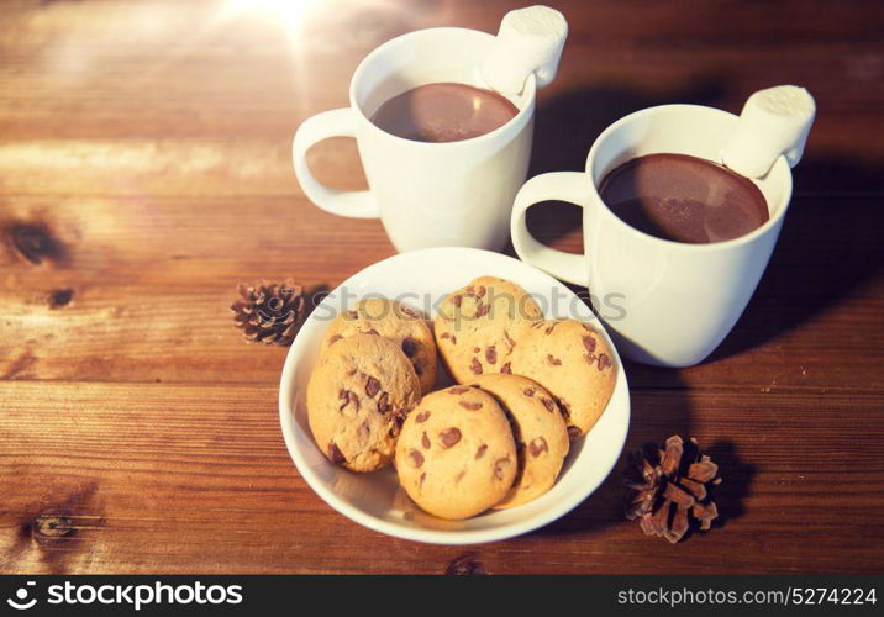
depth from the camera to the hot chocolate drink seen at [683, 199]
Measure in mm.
505 millimeters
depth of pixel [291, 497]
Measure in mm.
514 millimeters
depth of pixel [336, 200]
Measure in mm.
576 millimeters
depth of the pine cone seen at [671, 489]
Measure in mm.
490 millimeters
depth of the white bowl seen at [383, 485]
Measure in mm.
487 millimeters
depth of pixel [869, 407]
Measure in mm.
528 millimeters
